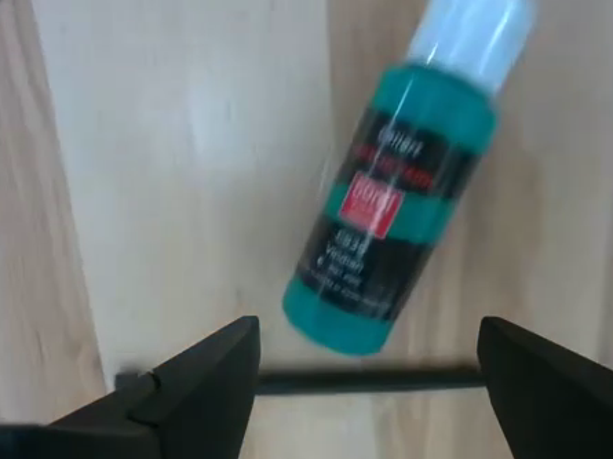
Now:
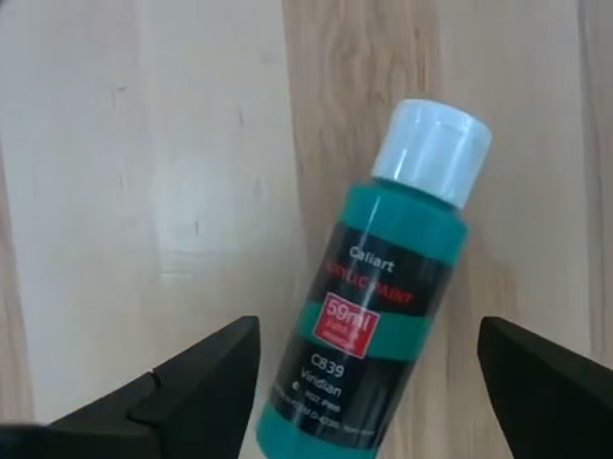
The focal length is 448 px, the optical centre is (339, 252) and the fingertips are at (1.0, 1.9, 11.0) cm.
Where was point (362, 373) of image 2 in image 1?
[383, 252]
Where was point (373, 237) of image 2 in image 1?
[403, 121]
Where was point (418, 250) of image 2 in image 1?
[446, 135]
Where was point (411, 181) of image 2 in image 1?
[445, 64]
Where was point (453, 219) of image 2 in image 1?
[485, 107]
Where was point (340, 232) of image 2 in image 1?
[371, 117]
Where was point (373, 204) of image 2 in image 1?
[406, 87]
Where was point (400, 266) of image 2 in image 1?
[427, 150]
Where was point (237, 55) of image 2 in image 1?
out of view
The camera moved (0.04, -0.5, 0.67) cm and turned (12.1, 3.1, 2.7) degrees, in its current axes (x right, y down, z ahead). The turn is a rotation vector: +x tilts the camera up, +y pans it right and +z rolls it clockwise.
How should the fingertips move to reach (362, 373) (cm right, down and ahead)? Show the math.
In image 1: (383, 252)
Lens distortion: small
With the camera's turn undone = (383, 252) rotated by (-12.1, -3.1, -2.7) degrees = (361, 346)
Shift in y = 346 - 373 = -27 px
Pixels from centre = 346 - 252 = 94 px
Depth = (focal length * move down - pixels from centre * move ahead) / shift = (448 * (-0.5) - 94 * 0.67) / (-27) = (-224 - 62.98) / (-27) = -286.98 / (-27) = 10.6 cm
Right of the camera = (x - centre x) * depth / focal length = (362 - 339) * 10.6 / 448 = 0.5 cm
Down from the camera = (y - centre y) * depth / focal length = (373 - 252) * 10.6 / 448 = 2.9 cm
Offset = (right, down, depth) - fingertips = (0.5, 2.9, 10.6) - (1.0, 1.9, 11.0) = (-0.5, 1.0, -0.4) cm
If I closed now, would that point be between the fingertips? yes
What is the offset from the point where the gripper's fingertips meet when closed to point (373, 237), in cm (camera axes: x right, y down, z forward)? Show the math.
In image 1: (403, 121)
Lens distortion: small
With the camera's turn undone = (403, 121) rotated by (-12.1, -3.1, -2.7) degrees = (373, 217)
Shift in y = 217 - 237 = -20 px
Pixels from centre = 217 - 252 = -35 px
Depth = (focal length * move down - pixels from centre * move ahead) / shift = (448 * (-0.5) - (-35) * 0.67) / (-20) = (-224 - (-23.45)) / (-20) = -200.55 / (-20) = 10.0 cm
Right of the camera = (x - centre x) * depth / focal length = (373 - 339) * 10.0 / 448 = 0.8 cm
Down from the camera = (y - centre y) * depth / focal length = (237 - 252) * 10.0 / 448 = -0.3 cm
Offset = (right, down, depth) - fingertips = (0.8, -0.3, 10.0) - (1.0, 1.9, 11.0) = (-0.2, -2.2, -1.0) cm
If I closed now, would that point be between the fingertips? no
